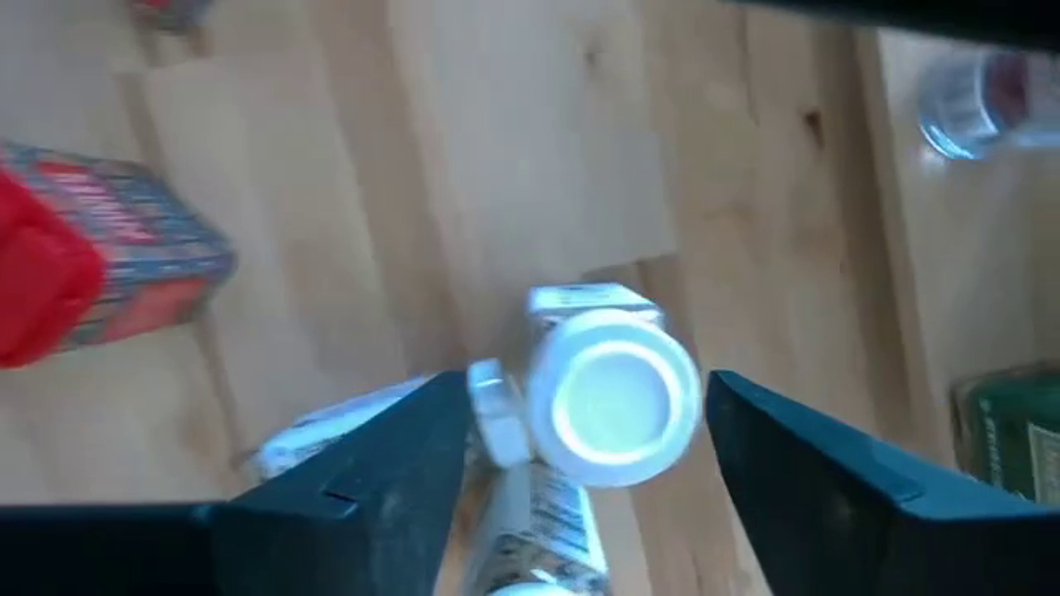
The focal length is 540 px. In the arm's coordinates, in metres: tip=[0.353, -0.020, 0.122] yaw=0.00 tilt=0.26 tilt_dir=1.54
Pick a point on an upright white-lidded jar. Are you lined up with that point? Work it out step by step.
Upright white-lidded jar: at (616, 394)
Spot straight below the gripper: (580, 369)
Error right in the picture ~ 0.009 m
Error up in the picture ~ -0.007 m
Picture right, in the arm's axes = (cos(yaw), sin(yaw)) = (cos(0.00), sin(0.00)) = (1.000, 0.000)
Picture up, in the arm's axes = (-sin(yaw), cos(yaw)) = (0.000, 1.000)
Move = error right * picture right + error up * picture up = 0.009 * (1.000, 0.000) + (-0.007) * (0.000, 1.000) = (0.009, -0.007) m
New position = tip + move = (0.353, -0.020) + (0.009, -0.007) = (0.362, -0.027) m
Distance to move = sqrt(0.009**2 + (-0.007)**2) = 0.011 m
Lined up (within 0.02 m)? 0.011 < 0.02, so yes
